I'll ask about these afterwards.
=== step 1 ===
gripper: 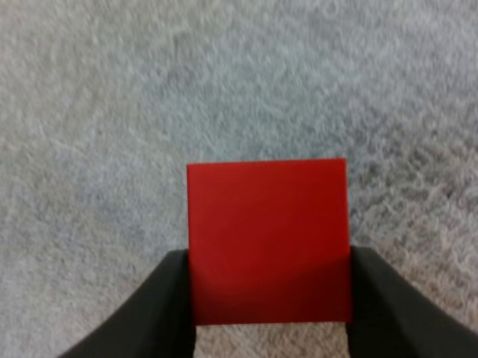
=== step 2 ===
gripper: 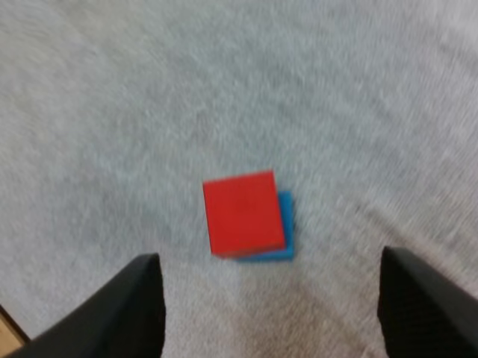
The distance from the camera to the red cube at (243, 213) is 25.6 cm.
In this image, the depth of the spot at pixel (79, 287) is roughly 31.5 cm.
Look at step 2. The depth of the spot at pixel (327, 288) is 29.6 cm.
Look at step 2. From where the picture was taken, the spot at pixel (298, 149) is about 32.0 cm away.
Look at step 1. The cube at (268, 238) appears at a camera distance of 11.8 cm.
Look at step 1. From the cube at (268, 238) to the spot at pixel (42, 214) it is 13.2 cm.
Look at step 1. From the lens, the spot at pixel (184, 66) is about 20.4 cm away.
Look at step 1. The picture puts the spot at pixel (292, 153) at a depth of 19.3 cm.
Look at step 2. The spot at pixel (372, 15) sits 33.7 cm from the camera.
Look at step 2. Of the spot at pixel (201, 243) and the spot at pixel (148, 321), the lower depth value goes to the spot at pixel (148, 321).
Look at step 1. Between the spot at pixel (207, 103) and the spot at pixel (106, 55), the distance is 5.3 cm.
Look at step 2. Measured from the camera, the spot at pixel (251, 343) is 29.4 cm away.
